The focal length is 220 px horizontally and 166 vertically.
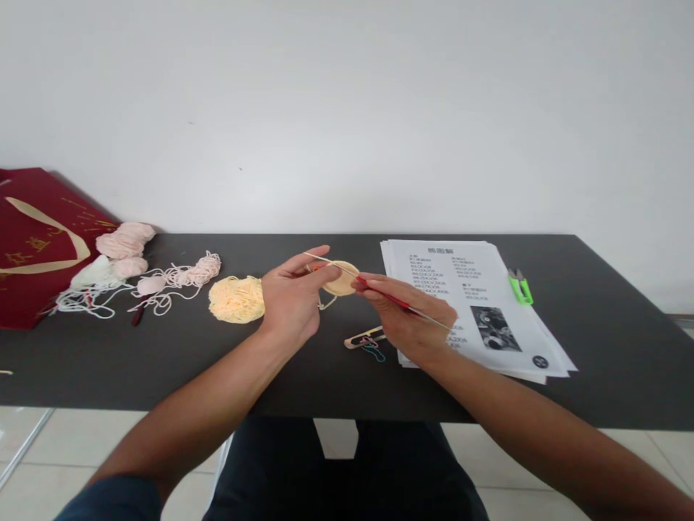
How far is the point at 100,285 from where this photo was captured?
0.350 m

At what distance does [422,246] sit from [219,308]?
1.374 feet

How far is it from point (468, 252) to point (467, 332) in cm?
21.6

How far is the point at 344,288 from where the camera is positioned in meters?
0.279

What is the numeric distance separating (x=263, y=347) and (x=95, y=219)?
51.0 centimetres

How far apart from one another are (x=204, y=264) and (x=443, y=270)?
45.0 centimetres

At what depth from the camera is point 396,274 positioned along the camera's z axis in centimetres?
43.4

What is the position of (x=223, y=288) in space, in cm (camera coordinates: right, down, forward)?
(-19.7, 5.9, 33.0)

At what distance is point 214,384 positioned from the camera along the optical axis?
0.205m

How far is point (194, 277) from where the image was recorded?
366 millimetres

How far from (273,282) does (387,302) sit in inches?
5.00

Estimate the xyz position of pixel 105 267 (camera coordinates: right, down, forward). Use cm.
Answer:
(-47.3, 1.9, 37.1)

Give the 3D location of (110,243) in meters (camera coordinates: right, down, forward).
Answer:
(-0.445, -0.043, 0.356)

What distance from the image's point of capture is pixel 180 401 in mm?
205

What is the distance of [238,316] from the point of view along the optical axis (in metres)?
0.318

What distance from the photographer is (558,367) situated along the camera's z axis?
0.354m

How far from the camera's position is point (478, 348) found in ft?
1.162
